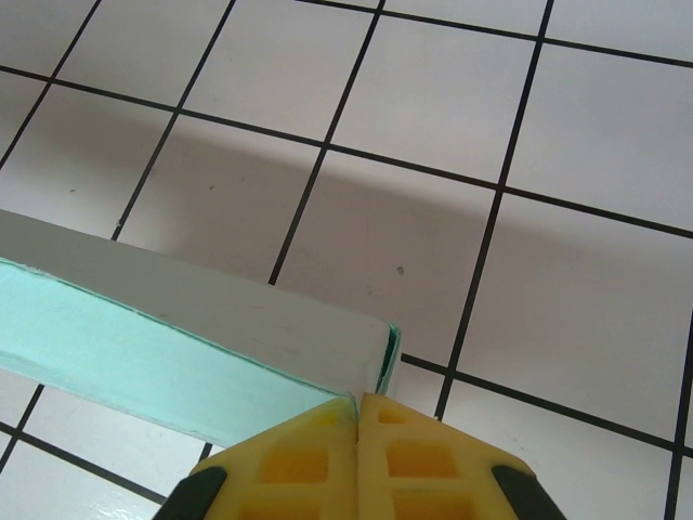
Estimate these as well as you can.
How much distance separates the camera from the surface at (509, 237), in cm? 21.8 centimeters.
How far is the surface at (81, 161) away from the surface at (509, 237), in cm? 25.7 centimeters.
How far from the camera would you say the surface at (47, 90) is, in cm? 28.5 centimeters.
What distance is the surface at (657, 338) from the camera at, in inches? 7.7 inches.
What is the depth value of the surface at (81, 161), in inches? 10.4 inches.
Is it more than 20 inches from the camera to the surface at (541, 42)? No.
